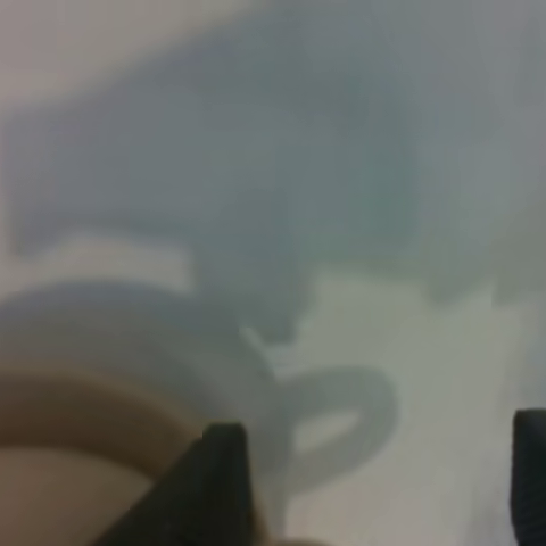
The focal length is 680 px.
- in the cam frame, jaws up or down toward the blurred teapot @ (65,455)
- down
- Does the blurred teapot @ (65,455) lie on the left-hand or right-hand side of the gripper?
- left
- Distance the end effector must still advance to come level with the blurred teapot @ (65,455)?
- 1.2 in
